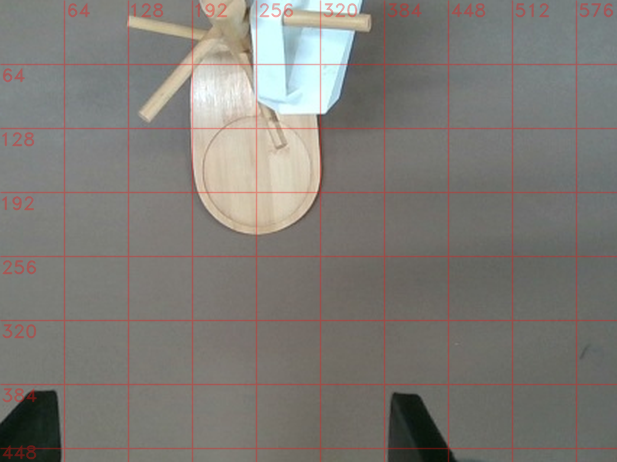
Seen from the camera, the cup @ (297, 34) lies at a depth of 36cm.
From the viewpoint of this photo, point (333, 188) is 62cm away.
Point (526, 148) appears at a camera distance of 62cm.
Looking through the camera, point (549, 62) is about 61cm away.
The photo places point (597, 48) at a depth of 61cm.
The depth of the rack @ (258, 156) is 60cm.
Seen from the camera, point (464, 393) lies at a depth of 67cm.
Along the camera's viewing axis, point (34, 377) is 65cm out.
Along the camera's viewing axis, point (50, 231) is 61cm out.
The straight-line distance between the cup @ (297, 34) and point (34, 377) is 53cm.
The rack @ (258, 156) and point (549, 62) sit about 32cm from each other.
